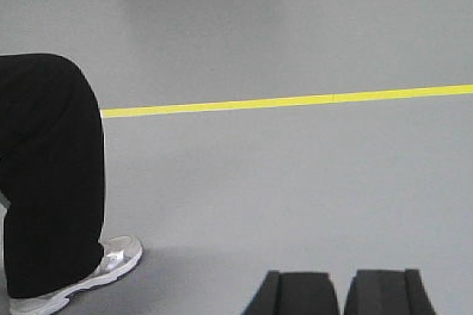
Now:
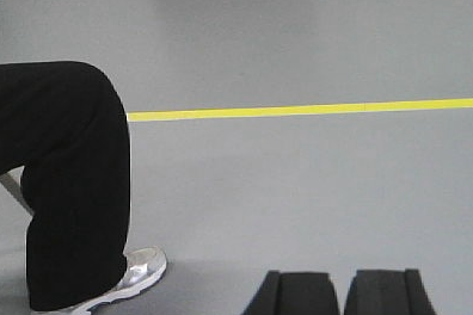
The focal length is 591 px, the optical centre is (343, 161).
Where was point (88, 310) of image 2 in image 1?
[67, 297]
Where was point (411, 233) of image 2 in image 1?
[379, 213]
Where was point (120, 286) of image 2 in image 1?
[97, 273]
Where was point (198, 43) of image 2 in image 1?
[169, 41]
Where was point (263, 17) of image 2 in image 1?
[232, 14]
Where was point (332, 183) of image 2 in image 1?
[303, 170]
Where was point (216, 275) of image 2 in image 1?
[192, 259]
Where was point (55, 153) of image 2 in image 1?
[30, 142]
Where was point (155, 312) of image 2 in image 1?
[133, 296]
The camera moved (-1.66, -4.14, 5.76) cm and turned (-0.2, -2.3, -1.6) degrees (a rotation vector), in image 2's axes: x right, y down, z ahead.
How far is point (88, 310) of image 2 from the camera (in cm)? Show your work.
Match in image 1: (67, 297)
Lens distortion: small
Corrected for the turn = (67, 297) rotated by (0.2, 2.3, 1.6) degrees = (92, 285)
Disparity in y = 285 − 310 = -25 px
Pixels from centre = 285 − 161 = 124 px
Depth = (focal length × move down − pixels from centre × move ahead) / disparity = (591 × (-4.14) − 124 × 5.76) / (-25) = (-2446.74 − 714.24) / (-25) = -3160.98 / (-25) = 126.4 cm
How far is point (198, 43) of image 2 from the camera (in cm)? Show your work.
Match in image 1: (169, 41)
Lens distortion: small
Corrected for the turn = (169, 41) rotated by (0.2, 2.3, 1.6) degrees = (198, 36)
Disparity in y = 36 − 43 = -7 px, too small to triangulate
Estimated depth ≈ 238.7 cm
